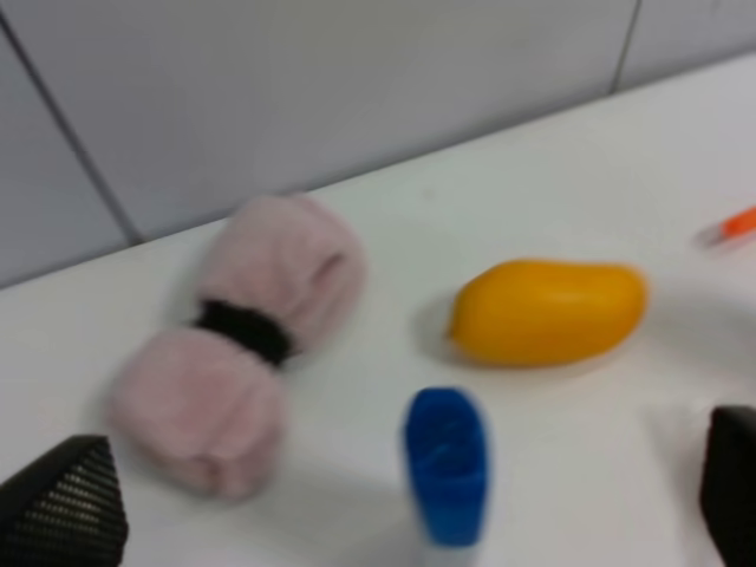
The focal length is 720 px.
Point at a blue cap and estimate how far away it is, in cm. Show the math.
Location: (444, 436)
Endpoints: (409, 471), (487, 463)
Size in the image = √((487 - 409)² + (471 - 463)²) = 78 px
Actual size ≈ 3.2 cm
Distance from the camera = focal length × actual size / size in the image = 720 × 3.2 / 78 = 29.5 cm
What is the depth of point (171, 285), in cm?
50.4
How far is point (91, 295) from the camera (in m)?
0.501
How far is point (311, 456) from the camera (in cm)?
42.3
